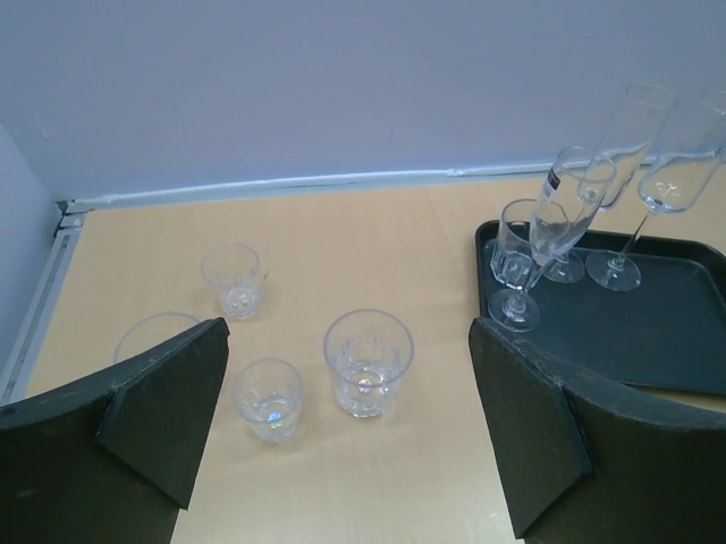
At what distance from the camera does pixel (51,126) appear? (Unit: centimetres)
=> 58.5 centimetres
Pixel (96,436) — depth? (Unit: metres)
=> 0.079 metres
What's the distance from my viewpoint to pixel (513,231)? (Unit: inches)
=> 21.7 inches
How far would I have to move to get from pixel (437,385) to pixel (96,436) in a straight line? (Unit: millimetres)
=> 432 millimetres
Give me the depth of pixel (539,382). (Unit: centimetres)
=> 9.4 centimetres
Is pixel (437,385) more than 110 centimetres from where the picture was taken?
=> No
